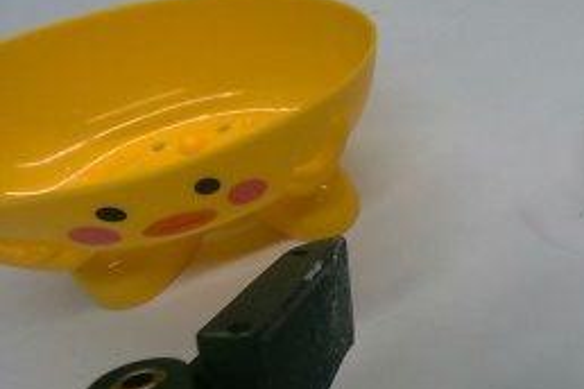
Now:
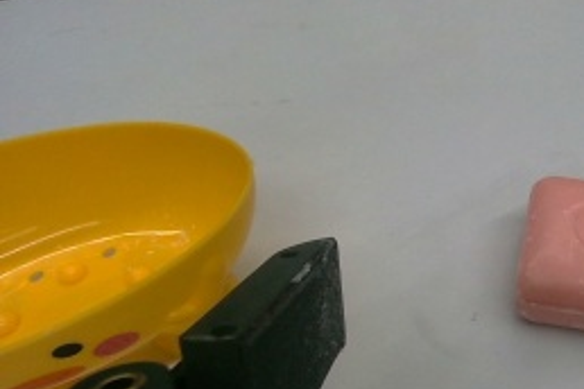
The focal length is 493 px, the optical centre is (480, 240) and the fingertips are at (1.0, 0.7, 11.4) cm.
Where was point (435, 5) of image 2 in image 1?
out of view
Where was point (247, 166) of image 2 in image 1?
[370, 32]
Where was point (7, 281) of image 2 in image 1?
[132, 150]
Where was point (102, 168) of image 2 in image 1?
[221, 39]
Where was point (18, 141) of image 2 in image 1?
[146, 5]
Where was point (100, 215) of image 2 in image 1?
[215, 89]
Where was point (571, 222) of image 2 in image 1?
out of view
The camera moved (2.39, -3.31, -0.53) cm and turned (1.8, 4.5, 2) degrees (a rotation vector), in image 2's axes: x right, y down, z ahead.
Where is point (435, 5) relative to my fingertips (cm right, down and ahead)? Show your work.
Match in image 1: out of view, so can't triangulate
Estimated depth: about 30.6 cm
Right of the camera = (x - centre x) * depth / focal length = (435 - 480) * 30.6 / 493 = -2.8 cm
Down from the camera = (y - centre y) * depth / focal length = (5 - 240) * 30.6 / 493 = -14.6 cm
Offset = (right, down, depth) - fingertips = (-2.8, -14.6, 30.6) - (1.0, 0.7, 11.4) = (-3.8, -15.3, 19.2) cm
Is that point where the fingertips would close? no
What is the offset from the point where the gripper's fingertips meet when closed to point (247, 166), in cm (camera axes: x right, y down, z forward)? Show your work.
Match in image 1: (370, 32)
Lens distortion: small
Corrected for the turn = (370, 32) rotated by (-1.8, -4.5, -2) degrees = (323, 50)
Parallax in y = 50 - 166 = -116 px
Pixels from centre = 50 - 240 = -190 px
Depth = (focal length * move down - pixels from centre * move ahead) / parallax = (493 * (-3.31) - (-190) * (-0.53)) / (-116) = (-1631.83 - 100.7) / (-116) = -1732.53 / (-116) = 14.9 cm
Right of the camera = (x - centre x) * depth / focal length = (247 - 480) * 14.9 / 493 = -7.0 cm
Down from the camera = (y - centre y) * depth / focal length = (166 - 240) * 14.9 / 493 = -2.2 cm
Offset = (right, down, depth) - fingertips = (-7.0, -2.2, 14.9) - (1.0, 0.7, 11.4) = (-8.0, -2.9, 3.5) cm
Is that point where the fingertips would close? no
